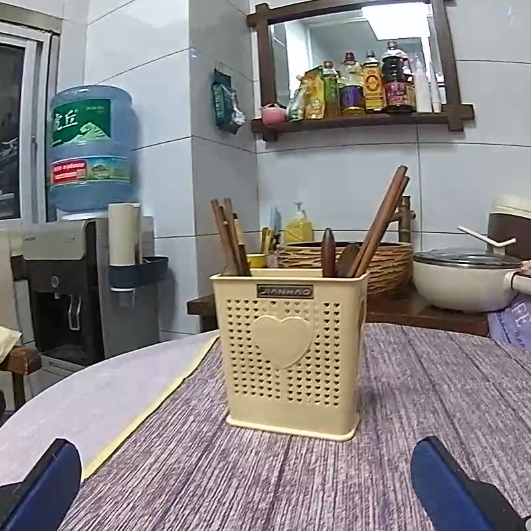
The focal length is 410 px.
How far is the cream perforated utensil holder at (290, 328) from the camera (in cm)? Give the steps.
Actual span ≈ 13.3 cm
Edges: (222, 347), (359, 356)
Span in pixels = sqrt((359 - 222)^2 + (356 - 347)^2) = 137 px
Distance from the camera = focal length * actual span / span in pixels = 410 * 13.3 / 137 = 39.8 cm
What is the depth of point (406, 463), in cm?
32.4
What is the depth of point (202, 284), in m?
1.244
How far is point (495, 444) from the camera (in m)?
0.327
